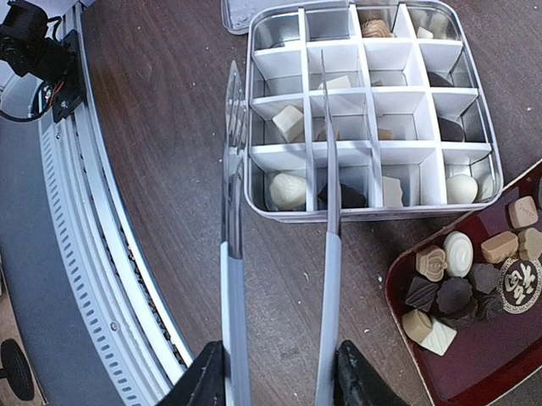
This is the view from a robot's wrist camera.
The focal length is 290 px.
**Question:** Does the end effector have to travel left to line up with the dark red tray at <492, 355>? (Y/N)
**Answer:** N

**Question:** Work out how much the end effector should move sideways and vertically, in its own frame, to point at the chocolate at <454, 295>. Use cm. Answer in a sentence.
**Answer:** The sideways and vertical offset from the gripper's axis to the chocolate at <454, 295> is 13.4 cm right and 5.1 cm down.

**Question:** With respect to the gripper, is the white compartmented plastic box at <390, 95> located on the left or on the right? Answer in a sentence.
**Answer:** Relative to the end effector, the white compartmented plastic box at <390, 95> falls on the right.

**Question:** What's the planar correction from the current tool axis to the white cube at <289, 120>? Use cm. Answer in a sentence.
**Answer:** To line the gripper up with the white cube at <289, 120> in its own frame, it should move 0.8 cm right and 5.8 cm up.

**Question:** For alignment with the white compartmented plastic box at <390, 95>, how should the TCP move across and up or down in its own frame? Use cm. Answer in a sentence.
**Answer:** The alignment correction needed for the white compartmented plastic box at <390, 95> in gripper coordinates is 8.3 cm right and 8.2 cm up.

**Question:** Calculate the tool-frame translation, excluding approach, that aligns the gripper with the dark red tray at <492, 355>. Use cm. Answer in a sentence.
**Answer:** To line the gripper up with the dark red tray at <492, 355> in its own frame, it should move 19.1 cm right and 11.0 cm down.

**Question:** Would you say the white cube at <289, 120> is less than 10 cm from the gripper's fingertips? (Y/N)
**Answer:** N

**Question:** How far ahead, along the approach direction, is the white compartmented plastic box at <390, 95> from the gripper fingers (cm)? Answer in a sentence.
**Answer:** The forward offset of the white compartmented plastic box at <390, 95> from the gripper's fingertips along the approach axis is 14.4 cm.

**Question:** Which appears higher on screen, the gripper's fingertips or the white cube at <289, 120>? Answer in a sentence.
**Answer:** The white cube at <289, 120> is higher in the picture.

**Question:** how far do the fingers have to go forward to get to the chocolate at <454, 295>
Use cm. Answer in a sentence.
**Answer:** The fingertips would come level with the chocolate at <454, 295> after a forward move of 7.5 cm.

